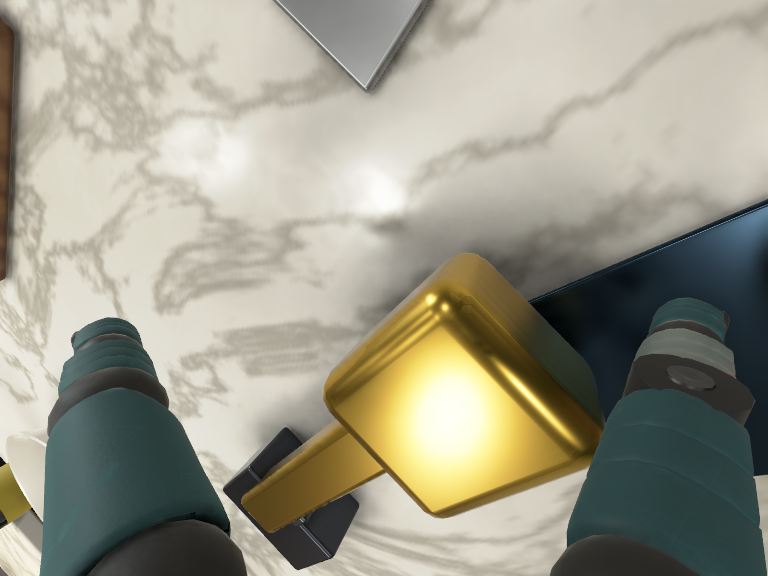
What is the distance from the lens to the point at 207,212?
0.209 m

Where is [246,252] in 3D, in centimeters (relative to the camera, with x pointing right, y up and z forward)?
(-8.3, 2.2, 20.8)

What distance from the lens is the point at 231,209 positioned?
0.200 metres

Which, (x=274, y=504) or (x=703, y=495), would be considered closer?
(x=703, y=495)

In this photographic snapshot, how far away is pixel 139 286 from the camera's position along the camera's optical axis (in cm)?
26.5

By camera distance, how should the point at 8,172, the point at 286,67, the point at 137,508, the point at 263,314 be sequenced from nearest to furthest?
the point at 137,508, the point at 286,67, the point at 263,314, the point at 8,172

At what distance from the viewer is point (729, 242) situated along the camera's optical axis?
11.4 cm

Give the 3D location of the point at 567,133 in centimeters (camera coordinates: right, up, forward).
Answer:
(6.7, 5.6, 12.4)

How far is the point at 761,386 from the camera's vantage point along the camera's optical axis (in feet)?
0.410

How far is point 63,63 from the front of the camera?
21.3 centimetres

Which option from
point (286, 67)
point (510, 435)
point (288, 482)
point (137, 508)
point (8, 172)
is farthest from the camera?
point (8, 172)

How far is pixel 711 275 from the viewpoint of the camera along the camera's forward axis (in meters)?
0.119

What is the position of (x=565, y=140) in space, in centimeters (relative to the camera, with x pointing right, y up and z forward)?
(6.6, 5.4, 12.5)

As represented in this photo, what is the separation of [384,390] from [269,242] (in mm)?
121

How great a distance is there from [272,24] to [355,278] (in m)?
0.122

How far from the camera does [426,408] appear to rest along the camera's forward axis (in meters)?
0.113

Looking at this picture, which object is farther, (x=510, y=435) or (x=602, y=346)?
(x=602, y=346)

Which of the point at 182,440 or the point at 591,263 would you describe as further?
the point at 591,263

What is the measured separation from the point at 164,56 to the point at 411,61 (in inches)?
5.48

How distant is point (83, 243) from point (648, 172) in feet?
1.208

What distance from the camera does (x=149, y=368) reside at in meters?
0.081

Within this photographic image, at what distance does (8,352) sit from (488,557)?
0.583 meters

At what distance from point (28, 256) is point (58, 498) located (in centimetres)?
40.1
